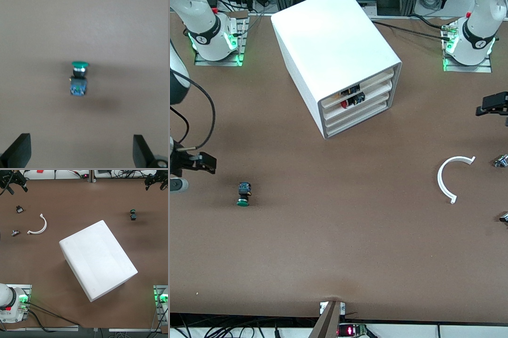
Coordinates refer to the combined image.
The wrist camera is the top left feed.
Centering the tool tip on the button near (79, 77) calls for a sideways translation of 2.4cm to the left.
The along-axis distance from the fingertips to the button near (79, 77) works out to 24.8cm.
